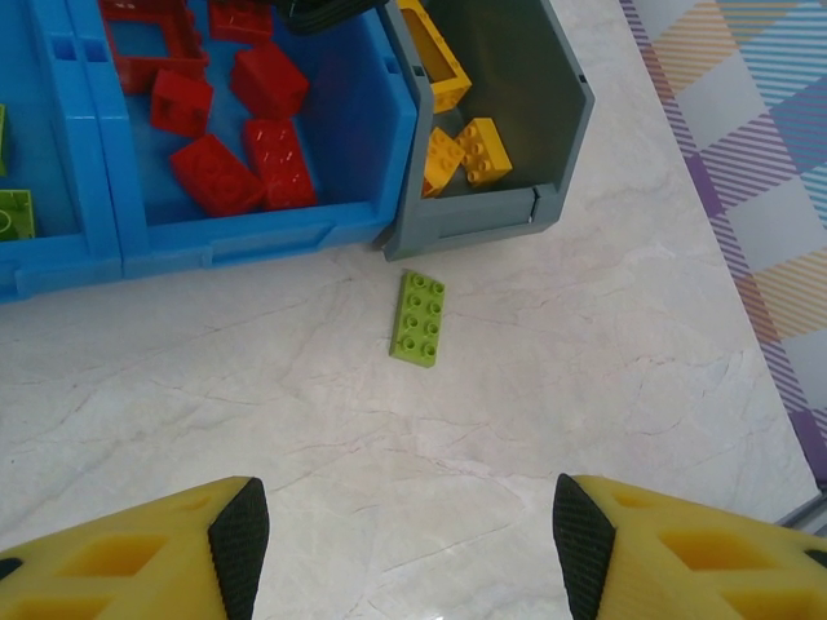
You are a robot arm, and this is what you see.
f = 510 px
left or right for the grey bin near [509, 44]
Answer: Easy: right.
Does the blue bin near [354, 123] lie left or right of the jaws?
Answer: For the blue bin near [354, 123], it's left.
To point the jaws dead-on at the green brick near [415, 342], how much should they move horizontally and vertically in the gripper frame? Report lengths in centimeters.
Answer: Move 0.6 cm right and 9.8 cm down.
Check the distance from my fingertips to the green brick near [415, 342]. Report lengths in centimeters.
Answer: 25.3 cm, roughly.
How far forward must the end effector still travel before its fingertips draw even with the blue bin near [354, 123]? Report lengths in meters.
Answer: 0.262 m.
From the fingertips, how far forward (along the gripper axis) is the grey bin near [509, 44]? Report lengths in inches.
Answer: Approximately 14.8 in.
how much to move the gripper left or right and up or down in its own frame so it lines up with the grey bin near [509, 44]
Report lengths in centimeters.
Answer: Shift 8.1 cm right and 8.7 cm up.
